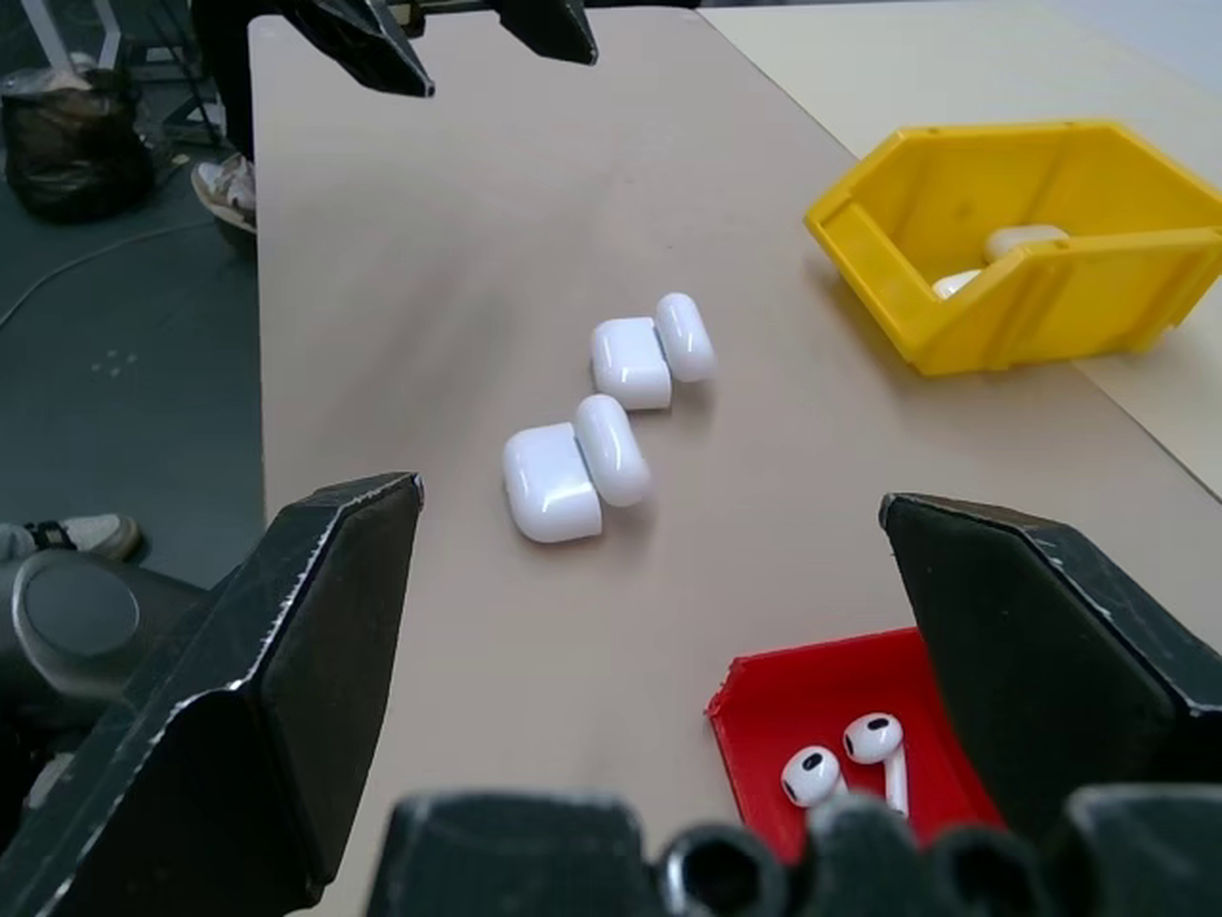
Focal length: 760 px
- Distance of the earbud located at (812, 778) from the lens?
- Depth: 0.207m.
- From this photo, how wide is the earbud located at (812, 778)?
- That'd be about 0.017m.
